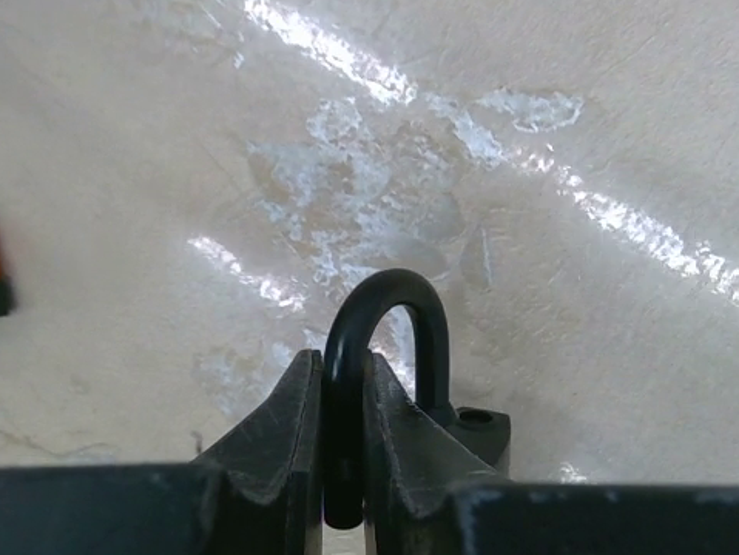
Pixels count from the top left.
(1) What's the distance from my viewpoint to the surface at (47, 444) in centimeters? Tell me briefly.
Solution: Depth: 26 centimeters.
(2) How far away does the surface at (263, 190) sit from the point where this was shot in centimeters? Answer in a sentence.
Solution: The depth is 22 centimeters.
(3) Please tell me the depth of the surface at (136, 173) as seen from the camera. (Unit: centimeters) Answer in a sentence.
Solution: The camera is 23 centimeters from the surface at (136, 173).
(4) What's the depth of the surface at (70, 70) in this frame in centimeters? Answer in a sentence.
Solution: The camera is 24 centimeters from the surface at (70, 70).
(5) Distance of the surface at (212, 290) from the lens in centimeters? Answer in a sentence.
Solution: Its depth is about 23 centimeters.
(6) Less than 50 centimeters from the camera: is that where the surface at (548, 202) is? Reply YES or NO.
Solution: YES
